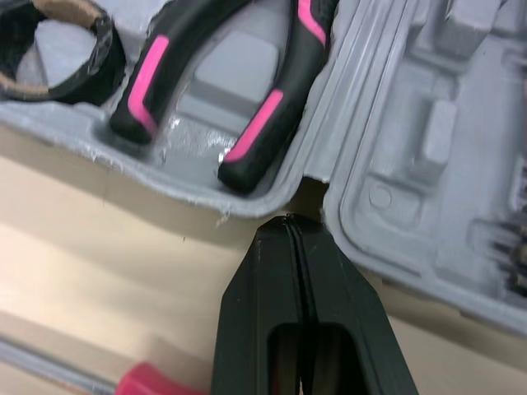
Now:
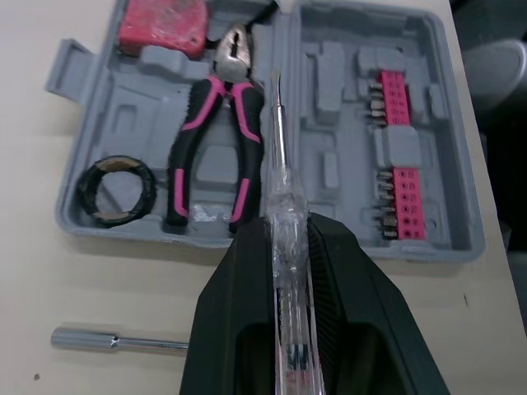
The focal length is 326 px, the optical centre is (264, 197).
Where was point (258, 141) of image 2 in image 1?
[322, 40]
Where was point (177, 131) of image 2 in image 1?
out of view
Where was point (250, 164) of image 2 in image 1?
[295, 72]
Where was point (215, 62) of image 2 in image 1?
out of view
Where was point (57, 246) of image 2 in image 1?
out of view
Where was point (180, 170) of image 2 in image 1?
[164, 41]
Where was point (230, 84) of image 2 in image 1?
out of view
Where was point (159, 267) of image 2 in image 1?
[78, 204]
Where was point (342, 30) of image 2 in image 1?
out of view
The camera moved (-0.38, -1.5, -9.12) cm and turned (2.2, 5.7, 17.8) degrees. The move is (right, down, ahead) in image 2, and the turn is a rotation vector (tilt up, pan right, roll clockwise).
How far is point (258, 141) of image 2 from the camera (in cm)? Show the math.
In image 1: (322, 40)
Lens distortion: small
Corrected for the turn = (322, 40) rotated by (-2.2, -5.7, -17.8) degrees = (241, 51)
Disparity in y = 51 - 141 = -90 px
Pixels from centre = 51 - 197 = -146 px
Depth = (focal length · move down - pixels from centre · move ahead) / disparity = (326 · (-1.5) - (-146) · (-9.12)) / (-90) = (-489 - 1331.52) / (-90) = -1820.52 / (-90) = 20.2 cm
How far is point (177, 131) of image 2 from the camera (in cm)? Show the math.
In image 1: out of view, so can't triangulate
Depth by eye ≈ 20.3 cm
